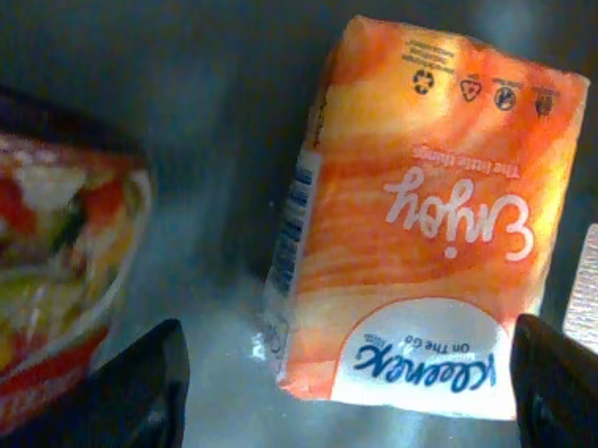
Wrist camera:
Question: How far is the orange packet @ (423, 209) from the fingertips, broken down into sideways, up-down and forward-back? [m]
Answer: To touch the orange packet @ (423, 209), the robot must shift its gripper 0.014 metres to the right, 0.021 metres up and 0.014 metres forward.

